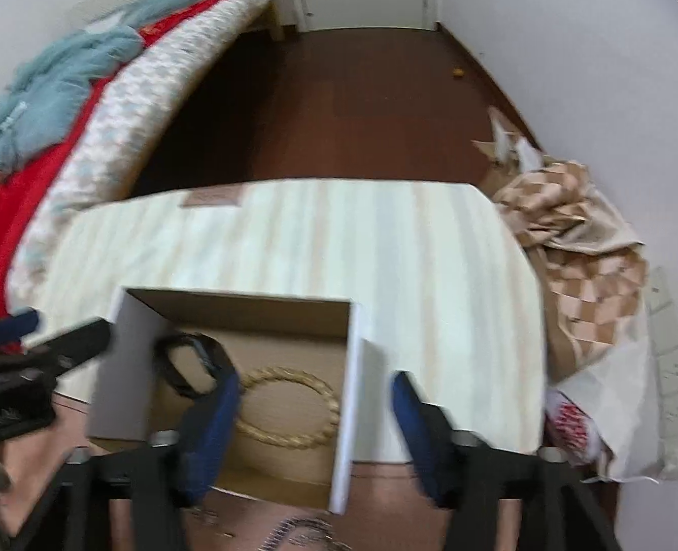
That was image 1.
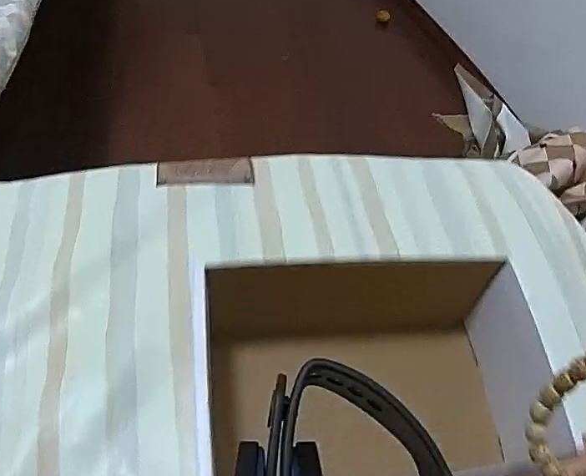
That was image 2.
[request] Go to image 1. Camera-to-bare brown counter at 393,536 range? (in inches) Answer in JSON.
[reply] {"value_in": 6.4}
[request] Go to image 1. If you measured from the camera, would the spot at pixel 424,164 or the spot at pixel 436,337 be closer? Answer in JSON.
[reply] {"value": "spot at pixel 436,337"}
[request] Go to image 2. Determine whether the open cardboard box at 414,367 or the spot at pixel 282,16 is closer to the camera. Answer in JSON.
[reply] {"value": "open cardboard box at 414,367"}
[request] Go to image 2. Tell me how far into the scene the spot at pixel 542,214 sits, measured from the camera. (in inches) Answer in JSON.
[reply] {"value_in": 15.7}
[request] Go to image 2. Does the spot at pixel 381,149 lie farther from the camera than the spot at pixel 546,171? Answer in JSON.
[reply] {"value": true}
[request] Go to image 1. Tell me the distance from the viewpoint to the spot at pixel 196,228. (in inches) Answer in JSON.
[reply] {"value_in": 11.6}
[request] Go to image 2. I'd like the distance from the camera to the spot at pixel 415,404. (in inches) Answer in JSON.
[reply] {"value_in": 11.0}
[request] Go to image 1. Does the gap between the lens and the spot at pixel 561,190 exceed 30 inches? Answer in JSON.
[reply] {"value": false}
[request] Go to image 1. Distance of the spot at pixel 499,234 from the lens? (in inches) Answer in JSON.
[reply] {"value_in": 10.4}
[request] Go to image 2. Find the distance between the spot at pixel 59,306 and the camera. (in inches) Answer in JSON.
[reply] {"value_in": 11.6}
